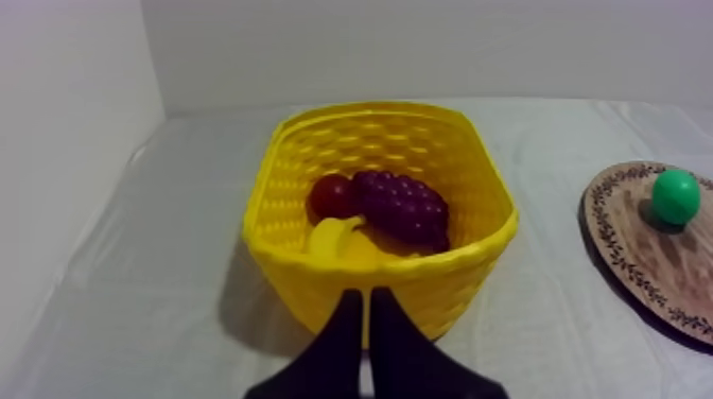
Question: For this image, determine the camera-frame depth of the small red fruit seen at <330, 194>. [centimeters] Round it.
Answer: 40 centimeters.

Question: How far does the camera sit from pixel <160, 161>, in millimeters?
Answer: 564 millimeters.

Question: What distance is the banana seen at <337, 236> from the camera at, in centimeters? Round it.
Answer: 37 centimeters.

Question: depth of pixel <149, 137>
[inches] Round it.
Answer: 25 inches.

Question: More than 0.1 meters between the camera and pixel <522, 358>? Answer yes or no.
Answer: Yes.

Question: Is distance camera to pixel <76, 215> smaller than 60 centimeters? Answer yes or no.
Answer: Yes.

